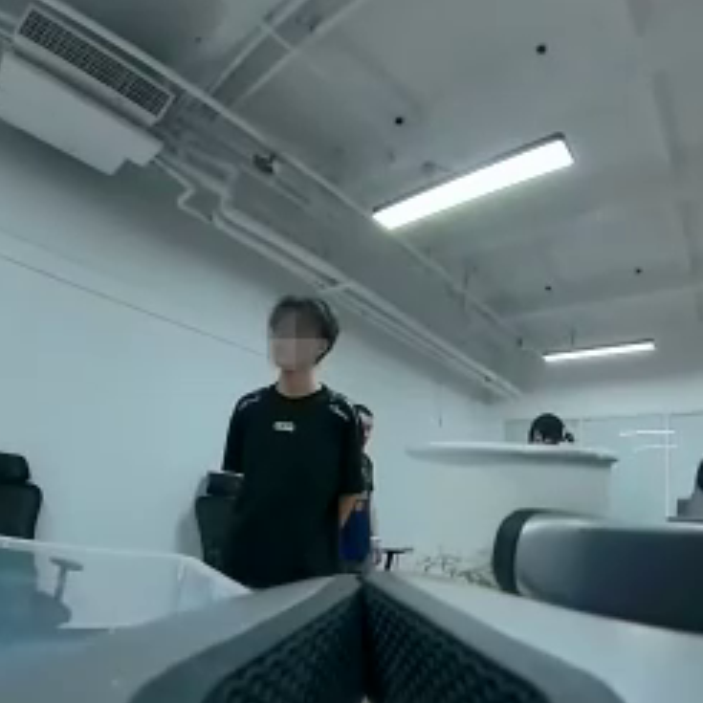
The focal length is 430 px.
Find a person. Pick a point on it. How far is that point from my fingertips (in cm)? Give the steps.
Where the fingertips would meet: pixel (392, 556), depth ≈ 11.0 cm
Person: pixel (296, 460), depth ≈ 134.7 cm
Ahead = object depth − fingertip depth = 134.7 − 11.0 = 123.7 cm
Right of the fingertips ≈ -21.7 cm
Down from the fingertips ≈ 27.4 cm
Total distance = √(ahead² + right² + down²) = √(123.7² + (-21.7)² + 27.4²) = 128.5 cm
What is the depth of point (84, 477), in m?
2.234
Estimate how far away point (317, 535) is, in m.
1.356
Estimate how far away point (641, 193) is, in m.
3.132
